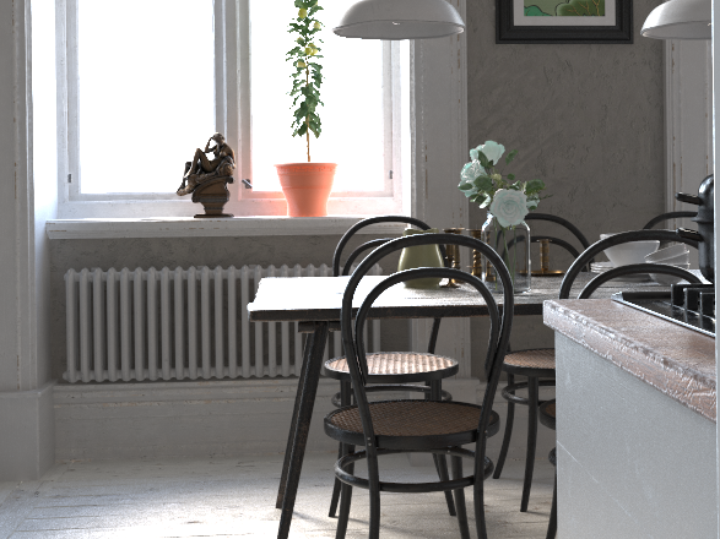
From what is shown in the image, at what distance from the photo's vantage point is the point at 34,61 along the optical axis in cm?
391

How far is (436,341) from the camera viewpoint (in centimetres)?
373

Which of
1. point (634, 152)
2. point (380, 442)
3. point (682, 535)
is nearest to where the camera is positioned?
point (682, 535)

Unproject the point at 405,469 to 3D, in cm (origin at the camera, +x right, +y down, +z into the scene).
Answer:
(16, 72, 395)

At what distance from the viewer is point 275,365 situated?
411 cm

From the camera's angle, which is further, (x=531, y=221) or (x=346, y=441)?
(x=531, y=221)

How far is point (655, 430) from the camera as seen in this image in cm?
110

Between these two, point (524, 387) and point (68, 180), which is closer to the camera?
point (524, 387)

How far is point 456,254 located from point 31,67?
68.1 inches

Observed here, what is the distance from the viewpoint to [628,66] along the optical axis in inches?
156

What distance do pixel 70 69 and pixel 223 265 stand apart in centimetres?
99

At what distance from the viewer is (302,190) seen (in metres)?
4.12

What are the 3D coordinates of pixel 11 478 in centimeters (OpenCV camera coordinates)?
(-122, 73, 393)

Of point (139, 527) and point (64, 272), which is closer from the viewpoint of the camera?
point (139, 527)

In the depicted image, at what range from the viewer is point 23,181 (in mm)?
3881

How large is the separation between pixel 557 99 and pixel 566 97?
0.11 ft

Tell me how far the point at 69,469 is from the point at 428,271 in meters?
2.16

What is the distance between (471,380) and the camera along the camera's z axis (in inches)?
156

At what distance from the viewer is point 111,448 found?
4.19m

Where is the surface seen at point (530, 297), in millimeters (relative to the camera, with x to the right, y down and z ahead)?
(443, 71, 2815)

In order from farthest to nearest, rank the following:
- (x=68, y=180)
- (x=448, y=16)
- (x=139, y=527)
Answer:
1. (x=68, y=180)
2. (x=139, y=527)
3. (x=448, y=16)

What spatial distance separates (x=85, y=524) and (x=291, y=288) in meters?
0.98

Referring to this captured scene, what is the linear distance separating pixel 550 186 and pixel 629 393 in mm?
2876
